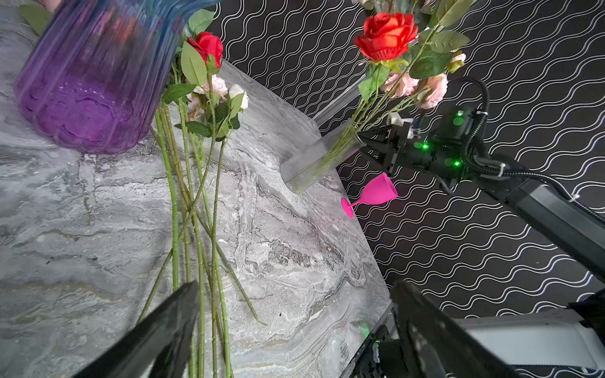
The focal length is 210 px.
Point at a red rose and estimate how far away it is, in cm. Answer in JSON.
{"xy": [389, 30], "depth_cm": 30.9}
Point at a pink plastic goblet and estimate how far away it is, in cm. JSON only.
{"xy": [379, 192], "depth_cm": 67.5}
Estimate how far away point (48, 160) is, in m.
0.20
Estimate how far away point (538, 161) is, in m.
0.55
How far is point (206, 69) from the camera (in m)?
0.35
